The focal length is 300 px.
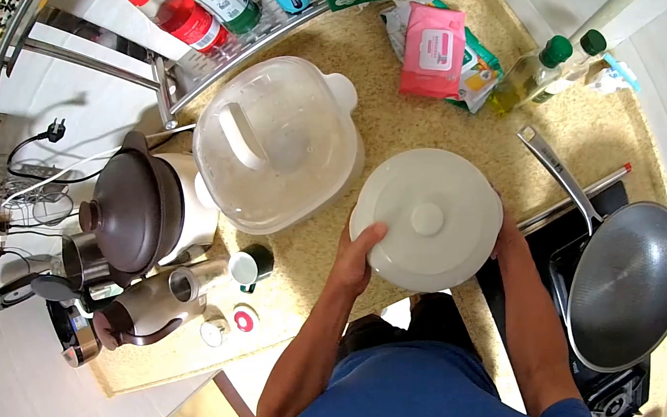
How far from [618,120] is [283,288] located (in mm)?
863

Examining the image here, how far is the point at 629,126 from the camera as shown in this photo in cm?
42.4

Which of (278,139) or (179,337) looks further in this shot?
(179,337)

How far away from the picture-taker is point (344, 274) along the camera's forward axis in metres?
0.421

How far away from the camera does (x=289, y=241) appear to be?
0.624 m

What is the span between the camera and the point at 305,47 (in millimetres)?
599

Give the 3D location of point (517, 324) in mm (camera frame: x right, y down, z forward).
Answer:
(271, 171, 365)

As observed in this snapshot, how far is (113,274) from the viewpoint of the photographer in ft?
1.697

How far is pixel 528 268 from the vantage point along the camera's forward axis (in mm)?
393

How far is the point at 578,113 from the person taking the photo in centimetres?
45.9

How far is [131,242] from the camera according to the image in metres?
0.450

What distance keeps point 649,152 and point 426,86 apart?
56.0 cm

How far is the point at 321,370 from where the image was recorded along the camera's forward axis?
38.8 centimetres

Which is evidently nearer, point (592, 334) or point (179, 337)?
point (592, 334)

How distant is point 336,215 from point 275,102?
248mm

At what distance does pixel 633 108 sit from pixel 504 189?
410 millimetres

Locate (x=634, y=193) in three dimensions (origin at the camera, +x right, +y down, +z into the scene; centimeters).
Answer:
(65.7, -5.0, 41.5)

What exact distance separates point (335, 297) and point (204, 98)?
0.519 meters

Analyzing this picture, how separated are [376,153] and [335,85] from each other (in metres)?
0.179

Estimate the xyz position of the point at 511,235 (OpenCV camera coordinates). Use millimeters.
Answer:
(284, 41, 423)
